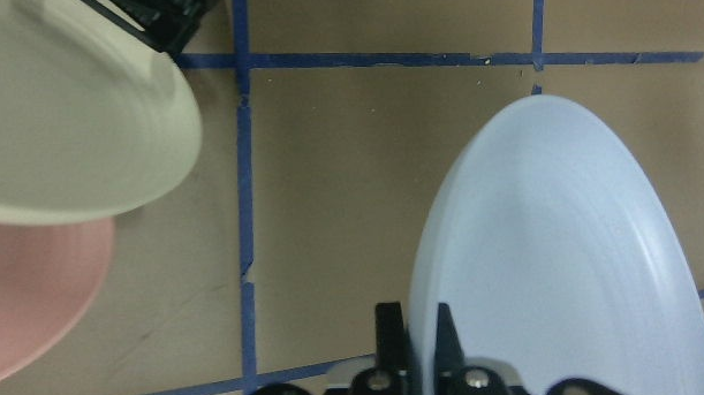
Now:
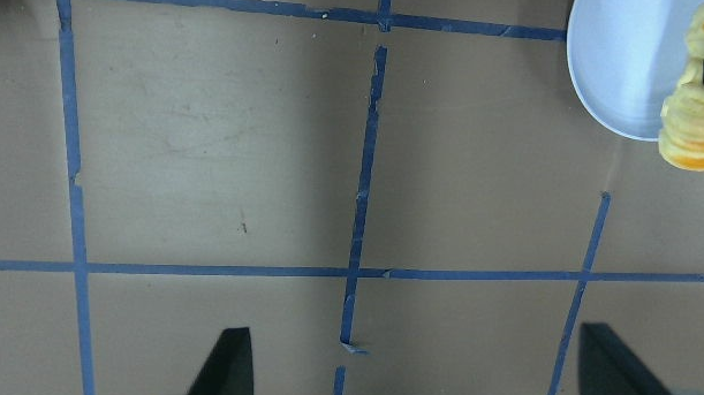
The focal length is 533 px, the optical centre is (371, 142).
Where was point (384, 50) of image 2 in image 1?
[539, 88]
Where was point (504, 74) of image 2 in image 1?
[640, 99]
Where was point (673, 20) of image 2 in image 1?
out of view
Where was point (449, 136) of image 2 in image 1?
hidden
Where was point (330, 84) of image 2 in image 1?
hidden
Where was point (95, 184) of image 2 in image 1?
[268, 276]
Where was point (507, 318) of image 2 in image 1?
hidden
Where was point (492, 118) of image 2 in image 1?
[635, 143]
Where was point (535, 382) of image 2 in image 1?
out of view
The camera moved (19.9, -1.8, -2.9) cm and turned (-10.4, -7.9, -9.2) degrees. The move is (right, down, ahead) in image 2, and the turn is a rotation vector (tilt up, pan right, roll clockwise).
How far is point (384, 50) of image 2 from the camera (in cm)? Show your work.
Same point in image 1: (539, 88)
Lens distortion: small
Without the rotation = (539, 88) rotated by (10.4, 7.9, 9.2) degrees = (646, 18)
Disparity in x = 646 - 384 = 262 px
Pixels from centre = 646 - 371 = 275 px
Depth = (focal length × move right - pixels from centre × move ahead) / disparity = (533 × 19.9 - 275 × (-2.9)) / 262 = (10606.7 - (-797.5)) / 262 = 11404.2 / 262 = 43.5 cm
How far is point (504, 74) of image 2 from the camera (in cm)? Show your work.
Same point in image 1: (640, 99)
Lens distortion: small
Without the rotation = (640, 99) rotated by (10.4, 7.9, 9.2) degrees = (760, 47)
Disparity in x = 760 - 504 = 256 px
Pixels from centre = 760 - 371 = 389 px
Depth = (focal length × move right - pixels from centre × move ahead) / disparity = (533 × 19.9 - 389 × (-2.9)) / 256 = (10606.7 - (-1128.1)) / 256 = 11734.8 / 256 = 45.8 cm
